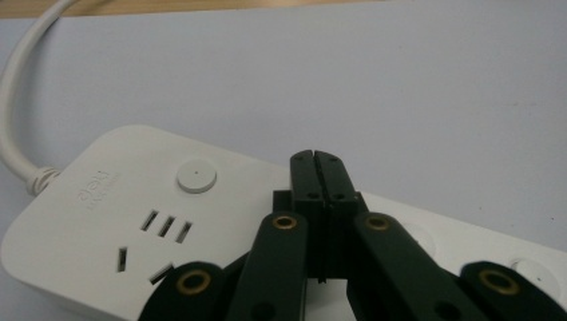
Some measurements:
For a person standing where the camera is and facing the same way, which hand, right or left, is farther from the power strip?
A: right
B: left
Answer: A
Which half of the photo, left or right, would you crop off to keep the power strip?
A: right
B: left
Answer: A
